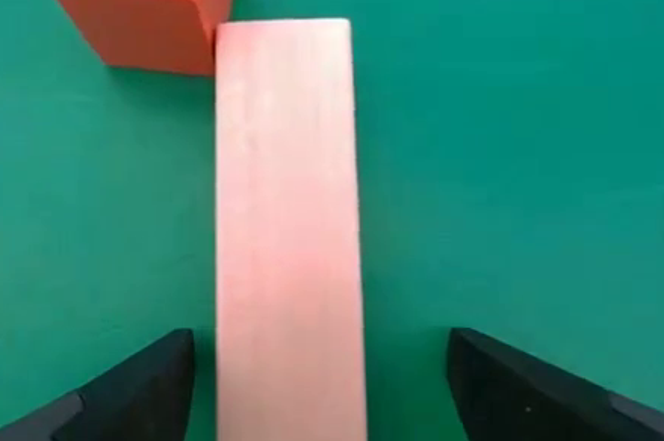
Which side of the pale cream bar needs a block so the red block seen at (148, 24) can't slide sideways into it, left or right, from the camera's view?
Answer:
Left.
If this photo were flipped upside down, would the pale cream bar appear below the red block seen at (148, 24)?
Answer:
No.
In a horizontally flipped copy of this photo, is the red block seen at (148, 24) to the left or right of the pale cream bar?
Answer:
Right.
